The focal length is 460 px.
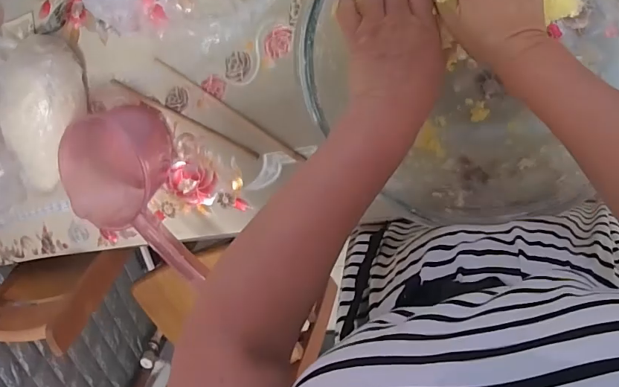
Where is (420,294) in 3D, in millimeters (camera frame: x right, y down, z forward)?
(80, 74, 320)

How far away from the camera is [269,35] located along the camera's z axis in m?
0.496

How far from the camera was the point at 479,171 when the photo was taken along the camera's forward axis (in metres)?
0.497

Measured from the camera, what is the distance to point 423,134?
46.8cm

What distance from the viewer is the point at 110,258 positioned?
704 millimetres

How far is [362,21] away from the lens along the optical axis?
0.366 m

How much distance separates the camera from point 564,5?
35.9 centimetres

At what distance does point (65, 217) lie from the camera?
2.310 ft

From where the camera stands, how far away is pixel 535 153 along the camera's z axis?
1.413 ft

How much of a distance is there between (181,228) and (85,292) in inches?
7.78

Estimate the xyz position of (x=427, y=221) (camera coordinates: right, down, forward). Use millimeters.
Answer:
(111, 26, 419)

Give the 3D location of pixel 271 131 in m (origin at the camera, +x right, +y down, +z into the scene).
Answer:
(-0.047, -0.073, 0.538)

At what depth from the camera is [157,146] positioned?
0.551 m
